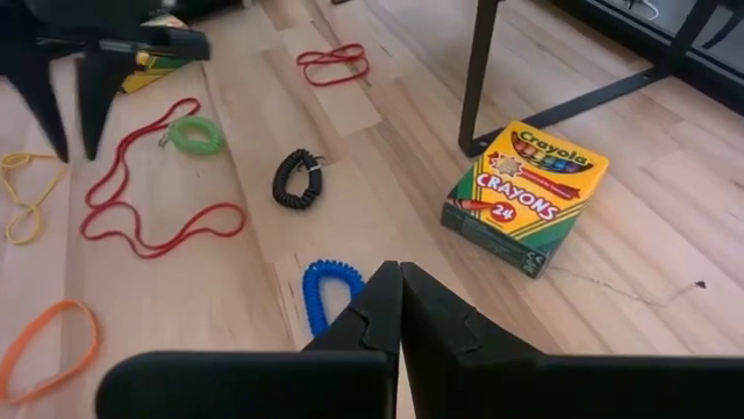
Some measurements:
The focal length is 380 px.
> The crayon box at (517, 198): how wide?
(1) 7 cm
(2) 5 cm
1
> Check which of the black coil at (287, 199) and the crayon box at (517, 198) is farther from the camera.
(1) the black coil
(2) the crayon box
1
